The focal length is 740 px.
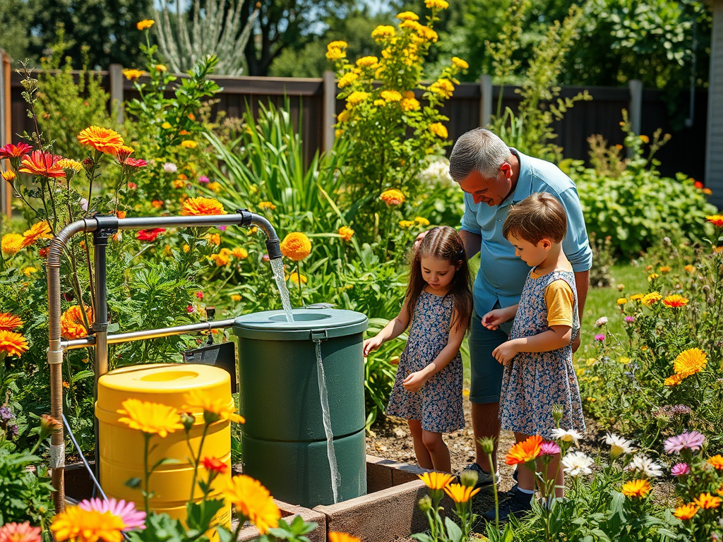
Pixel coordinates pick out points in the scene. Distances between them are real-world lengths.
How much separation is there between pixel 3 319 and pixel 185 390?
27.2 inches

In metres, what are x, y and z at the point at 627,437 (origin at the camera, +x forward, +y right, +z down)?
(3.42, 1.23, 0.77)

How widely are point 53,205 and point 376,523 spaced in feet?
4.71

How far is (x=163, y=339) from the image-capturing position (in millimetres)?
2646

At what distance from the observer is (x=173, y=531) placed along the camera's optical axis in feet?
4.73

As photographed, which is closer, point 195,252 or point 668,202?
point 195,252

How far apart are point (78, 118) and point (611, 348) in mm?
5485

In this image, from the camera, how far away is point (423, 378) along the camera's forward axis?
2.63 metres

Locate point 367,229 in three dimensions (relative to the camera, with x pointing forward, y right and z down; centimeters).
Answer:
(457, 4, -25)

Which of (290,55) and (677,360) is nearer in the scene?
(677,360)

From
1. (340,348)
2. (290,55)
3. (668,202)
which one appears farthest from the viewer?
(290,55)

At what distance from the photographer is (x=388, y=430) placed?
3.70 m

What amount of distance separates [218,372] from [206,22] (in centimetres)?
1081

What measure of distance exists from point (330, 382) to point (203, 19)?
10.6m

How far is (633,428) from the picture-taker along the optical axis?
341cm

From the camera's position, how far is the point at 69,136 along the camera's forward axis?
7.14 metres

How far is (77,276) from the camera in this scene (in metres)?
2.50

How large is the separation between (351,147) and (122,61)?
24496 millimetres

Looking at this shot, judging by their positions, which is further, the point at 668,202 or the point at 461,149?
the point at 668,202

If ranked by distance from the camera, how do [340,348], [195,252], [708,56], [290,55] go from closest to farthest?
1. [340,348]
2. [195,252]
3. [708,56]
4. [290,55]

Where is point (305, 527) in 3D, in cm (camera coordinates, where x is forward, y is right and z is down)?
(144, -11, 50)

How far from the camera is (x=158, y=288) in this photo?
2.58m

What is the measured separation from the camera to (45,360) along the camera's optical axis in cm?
263
